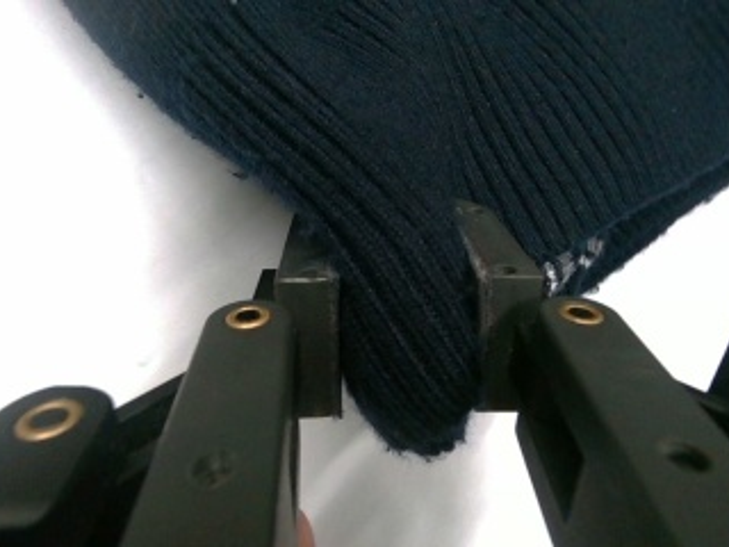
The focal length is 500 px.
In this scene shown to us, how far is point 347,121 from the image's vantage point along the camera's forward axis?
0.101 meters

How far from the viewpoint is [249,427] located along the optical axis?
0.056 metres

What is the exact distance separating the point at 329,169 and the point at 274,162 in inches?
0.42

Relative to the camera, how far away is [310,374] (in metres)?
0.086

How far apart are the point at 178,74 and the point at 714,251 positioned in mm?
153

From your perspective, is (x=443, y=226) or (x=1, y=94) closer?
(x=443, y=226)

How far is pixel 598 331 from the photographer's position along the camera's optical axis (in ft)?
0.238

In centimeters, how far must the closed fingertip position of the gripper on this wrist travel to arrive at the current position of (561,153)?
4.9

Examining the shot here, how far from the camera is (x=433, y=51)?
0.389ft

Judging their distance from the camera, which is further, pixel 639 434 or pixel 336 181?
pixel 336 181

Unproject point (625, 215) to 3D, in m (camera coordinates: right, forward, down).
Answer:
(0.063, 0.118, -0.014)

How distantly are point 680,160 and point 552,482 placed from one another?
96mm

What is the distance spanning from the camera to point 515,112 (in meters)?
0.118

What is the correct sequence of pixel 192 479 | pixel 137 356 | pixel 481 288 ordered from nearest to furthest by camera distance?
pixel 192 479
pixel 481 288
pixel 137 356

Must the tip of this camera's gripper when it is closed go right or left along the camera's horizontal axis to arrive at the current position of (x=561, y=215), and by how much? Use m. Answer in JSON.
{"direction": "right", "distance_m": 0.041}

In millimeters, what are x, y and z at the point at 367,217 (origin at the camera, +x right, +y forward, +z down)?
(1, 94, -11)

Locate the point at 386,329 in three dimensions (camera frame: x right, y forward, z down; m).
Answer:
(0.004, 0.091, 0.010)

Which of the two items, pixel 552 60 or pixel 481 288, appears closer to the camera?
pixel 481 288

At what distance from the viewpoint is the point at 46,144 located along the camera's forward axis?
127 millimetres

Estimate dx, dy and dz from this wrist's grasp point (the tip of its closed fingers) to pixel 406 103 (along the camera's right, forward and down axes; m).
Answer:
(0.005, 0.003, -0.033)

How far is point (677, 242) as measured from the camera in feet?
0.478

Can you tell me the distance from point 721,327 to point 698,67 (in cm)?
7.2

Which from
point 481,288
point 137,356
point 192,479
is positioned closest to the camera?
point 192,479

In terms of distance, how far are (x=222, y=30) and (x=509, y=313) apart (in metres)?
0.079

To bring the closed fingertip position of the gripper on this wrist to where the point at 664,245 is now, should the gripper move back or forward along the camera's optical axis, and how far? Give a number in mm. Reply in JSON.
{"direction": "forward", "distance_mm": 37}

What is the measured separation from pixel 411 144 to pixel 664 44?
8.4 cm

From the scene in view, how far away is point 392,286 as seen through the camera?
0.091 meters
